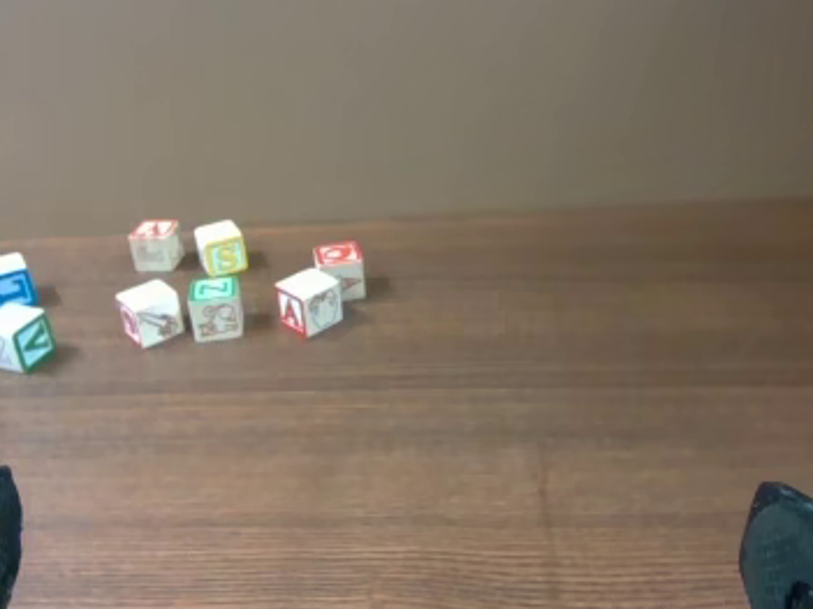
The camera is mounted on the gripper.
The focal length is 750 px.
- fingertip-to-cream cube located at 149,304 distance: 40.0 centimetres
